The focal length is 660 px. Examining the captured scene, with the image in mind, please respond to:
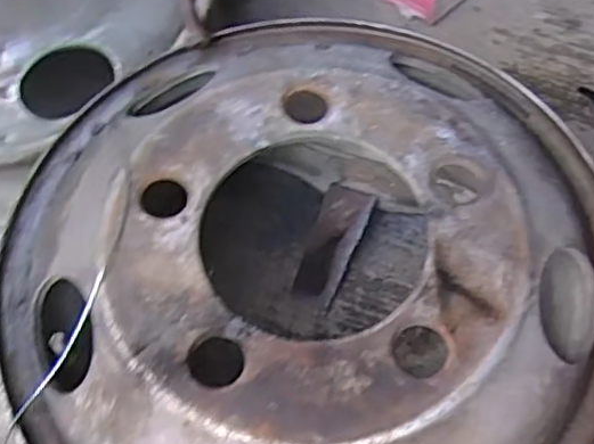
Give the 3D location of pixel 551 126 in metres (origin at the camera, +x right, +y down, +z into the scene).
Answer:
(0.200, -0.075, 0.510)

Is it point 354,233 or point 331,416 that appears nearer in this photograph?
point 331,416

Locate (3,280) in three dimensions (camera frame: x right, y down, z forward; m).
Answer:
(-0.203, 0.041, 0.469)

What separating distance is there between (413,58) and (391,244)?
199 mm

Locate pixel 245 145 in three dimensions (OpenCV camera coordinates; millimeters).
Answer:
(-35, -54, 466)

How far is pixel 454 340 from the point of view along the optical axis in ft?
1.277

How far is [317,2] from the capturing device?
0.826 metres

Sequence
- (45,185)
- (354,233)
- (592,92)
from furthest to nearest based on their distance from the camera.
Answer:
(592,92) → (354,233) → (45,185)

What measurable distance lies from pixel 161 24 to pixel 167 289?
277mm

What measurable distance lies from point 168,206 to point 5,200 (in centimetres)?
26.3

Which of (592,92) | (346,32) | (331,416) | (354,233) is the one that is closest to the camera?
(331,416)

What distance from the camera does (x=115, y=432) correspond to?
392 mm

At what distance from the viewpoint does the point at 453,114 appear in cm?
47.3

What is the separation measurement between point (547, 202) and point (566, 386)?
0.421ft

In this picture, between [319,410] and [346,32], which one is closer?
[319,410]

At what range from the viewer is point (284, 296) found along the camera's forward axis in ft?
2.094

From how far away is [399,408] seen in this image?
371mm

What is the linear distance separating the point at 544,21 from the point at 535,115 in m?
0.341

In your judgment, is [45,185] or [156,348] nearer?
[156,348]

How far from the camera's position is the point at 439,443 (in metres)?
0.371

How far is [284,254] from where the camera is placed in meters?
0.656

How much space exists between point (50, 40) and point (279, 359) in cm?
33.7

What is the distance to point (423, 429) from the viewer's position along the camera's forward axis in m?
0.370
